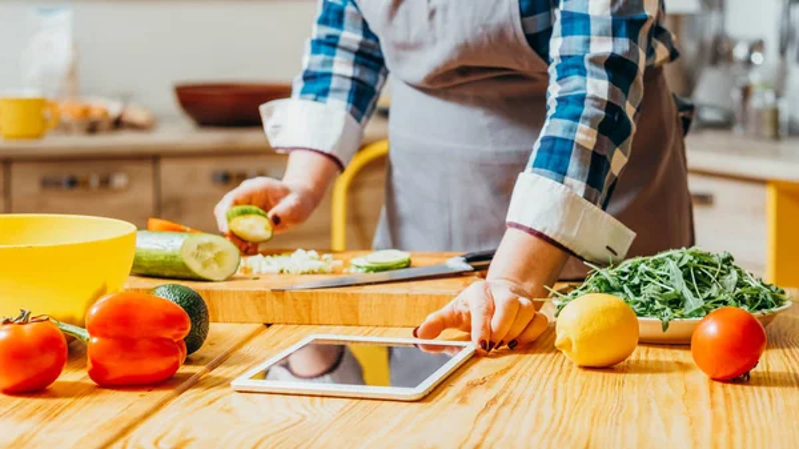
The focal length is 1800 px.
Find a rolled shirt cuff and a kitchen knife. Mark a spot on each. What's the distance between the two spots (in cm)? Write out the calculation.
Rolled shirt cuff: pixel (567, 220), depth ≈ 186.0 cm
Kitchen knife: pixel (402, 273), depth ≈ 193.1 cm
Offset in the image plane ≈ 18.0 cm
Depth offset = 193.1 − 186.0 = 7.1 cm
Distance = √(offset in the image plane² + depth offset²) = √(18.0² + 7.1²) = 19.3 cm
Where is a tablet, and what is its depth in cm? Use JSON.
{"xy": [358, 367], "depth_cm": 163.5}
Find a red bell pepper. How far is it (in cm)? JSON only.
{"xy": [133, 339], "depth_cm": 158.1}
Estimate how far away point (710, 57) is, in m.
3.56
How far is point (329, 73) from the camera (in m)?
2.32
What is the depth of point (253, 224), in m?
2.11
